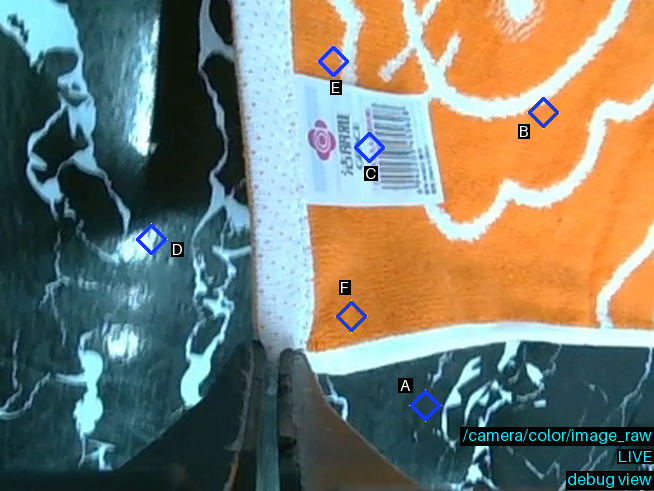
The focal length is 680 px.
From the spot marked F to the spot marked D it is six centimetres.
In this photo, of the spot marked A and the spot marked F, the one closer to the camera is the spot marked F.
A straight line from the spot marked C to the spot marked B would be seven centimetres long.
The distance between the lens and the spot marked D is nineteen centimetres.
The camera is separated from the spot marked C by nineteen centimetres.
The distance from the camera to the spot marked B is twenty-two centimetres.
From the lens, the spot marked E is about nineteen centimetres away.
